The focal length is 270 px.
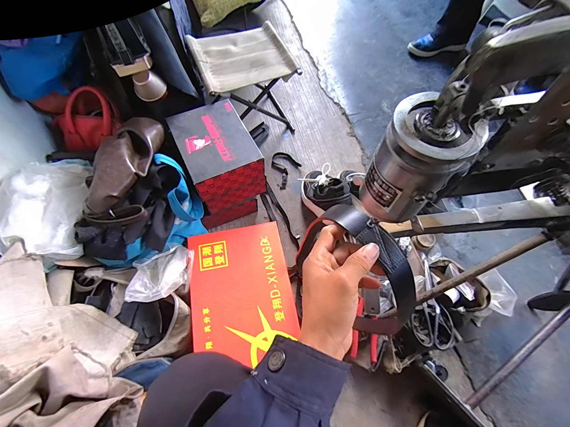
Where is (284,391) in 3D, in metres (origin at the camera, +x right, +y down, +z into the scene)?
(0.000, 0.154, 0.236)

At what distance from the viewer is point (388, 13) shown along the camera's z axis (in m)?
1.135

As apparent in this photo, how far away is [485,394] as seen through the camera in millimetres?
552

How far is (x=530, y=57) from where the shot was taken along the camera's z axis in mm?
120

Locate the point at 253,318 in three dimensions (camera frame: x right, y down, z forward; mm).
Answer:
(-64, 214, 555)

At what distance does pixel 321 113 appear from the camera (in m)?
0.955

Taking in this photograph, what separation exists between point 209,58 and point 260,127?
0.856 feet

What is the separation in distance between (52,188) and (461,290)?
0.876 meters

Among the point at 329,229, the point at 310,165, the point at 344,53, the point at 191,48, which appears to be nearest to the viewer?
the point at 329,229

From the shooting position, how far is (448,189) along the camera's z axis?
0.216 meters

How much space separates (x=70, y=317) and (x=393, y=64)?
1.204 meters

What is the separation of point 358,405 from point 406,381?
0.121m

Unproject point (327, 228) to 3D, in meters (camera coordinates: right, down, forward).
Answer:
(0.052, 0.019, 0.332)

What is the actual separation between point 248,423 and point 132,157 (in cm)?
50.8

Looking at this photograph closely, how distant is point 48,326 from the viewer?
45.0cm

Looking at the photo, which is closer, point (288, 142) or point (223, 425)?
point (223, 425)

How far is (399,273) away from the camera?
31.5 centimetres

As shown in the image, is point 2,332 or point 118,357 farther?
point 118,357

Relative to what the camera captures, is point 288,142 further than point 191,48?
Yes

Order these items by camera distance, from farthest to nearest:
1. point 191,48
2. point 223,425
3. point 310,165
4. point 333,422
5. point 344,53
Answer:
1. point 344,53
2. point 310,165
3. point 191,48
4. point 333,422
5. point 223,425

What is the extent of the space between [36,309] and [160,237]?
21.3cm

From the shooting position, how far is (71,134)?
2.182 feet

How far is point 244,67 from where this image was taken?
69.9 cm
